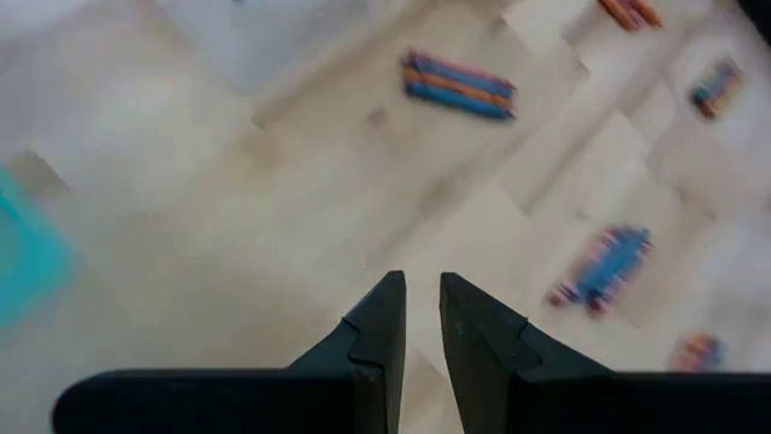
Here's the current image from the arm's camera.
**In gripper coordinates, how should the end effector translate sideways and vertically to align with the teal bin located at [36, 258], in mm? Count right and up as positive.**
-179, -25

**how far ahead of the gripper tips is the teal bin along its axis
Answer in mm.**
70

